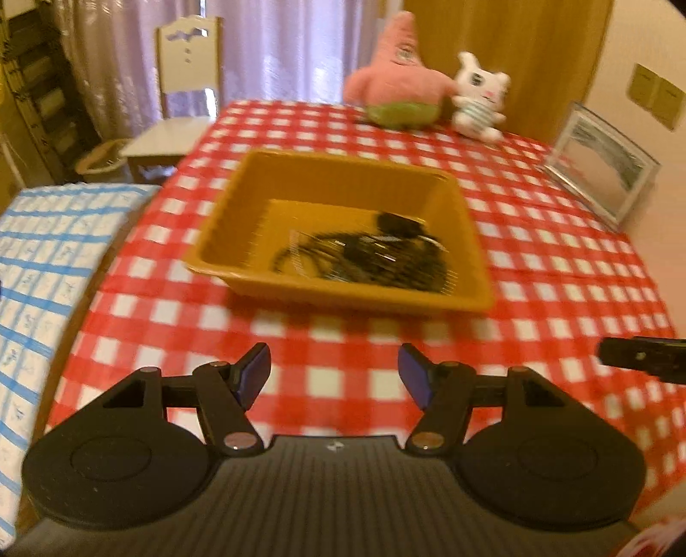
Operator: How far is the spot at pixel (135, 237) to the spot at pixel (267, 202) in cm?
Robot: About 18.2 centimetres.
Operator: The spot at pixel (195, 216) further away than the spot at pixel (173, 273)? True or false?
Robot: True.
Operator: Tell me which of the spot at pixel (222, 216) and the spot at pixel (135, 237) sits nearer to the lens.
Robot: The spot at pixel (222, 216).
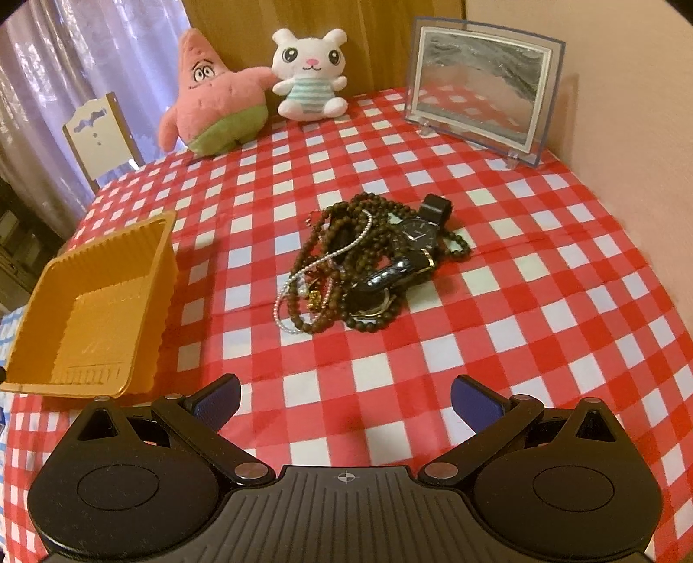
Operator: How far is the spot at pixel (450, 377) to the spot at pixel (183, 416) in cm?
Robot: About 19.2 centimetres.
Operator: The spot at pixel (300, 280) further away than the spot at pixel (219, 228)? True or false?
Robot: False.
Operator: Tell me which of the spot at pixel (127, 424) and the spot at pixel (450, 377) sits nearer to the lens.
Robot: The spot at pixel (127, 424).
